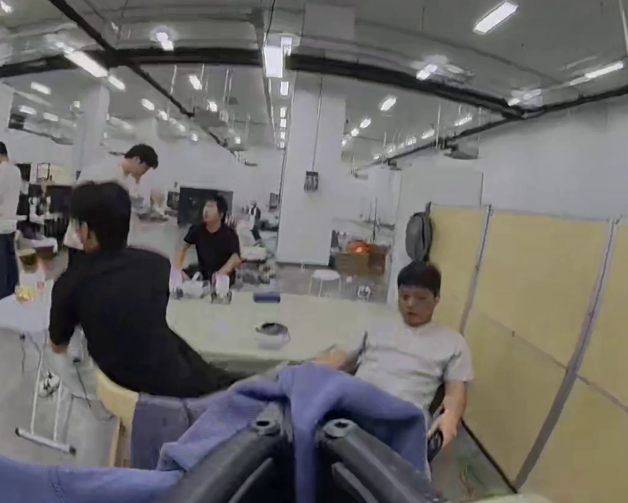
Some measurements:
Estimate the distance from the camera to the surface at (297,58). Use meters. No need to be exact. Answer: 5.3 m
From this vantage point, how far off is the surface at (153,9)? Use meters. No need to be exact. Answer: 5.2 m
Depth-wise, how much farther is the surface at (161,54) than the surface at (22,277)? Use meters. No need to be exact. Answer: 3.7 m
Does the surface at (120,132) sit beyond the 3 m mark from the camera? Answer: Yes
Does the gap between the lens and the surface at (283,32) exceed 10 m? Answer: No
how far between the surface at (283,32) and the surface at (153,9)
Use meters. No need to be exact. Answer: 2.7 m
